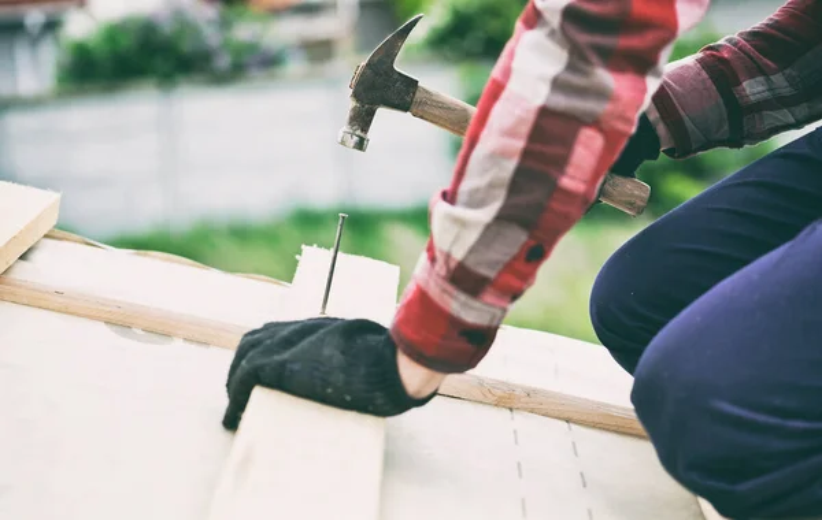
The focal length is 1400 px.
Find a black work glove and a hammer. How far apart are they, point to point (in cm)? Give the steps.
Black work glove: pixel (321, 367), depth: about 119.0 cm
Hammer: pixel (439, 111), depth: about 137.7 cm
Offset across the image: about 26.0 cm
Depth offset = 137.7 - 119.0 = 18.7 cm
Total distance = sqrt(offset across the image^2 + depth offset^2) = sqrt(26.0^2 + 18.7^2) = 32.0 cm
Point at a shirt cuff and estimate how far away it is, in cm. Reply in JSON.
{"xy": [439, 329], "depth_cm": 110.1}
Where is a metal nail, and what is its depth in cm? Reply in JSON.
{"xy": [333, 264], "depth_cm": 137.2}
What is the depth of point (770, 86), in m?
1.37
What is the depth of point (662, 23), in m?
1.02
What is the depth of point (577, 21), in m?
1.02
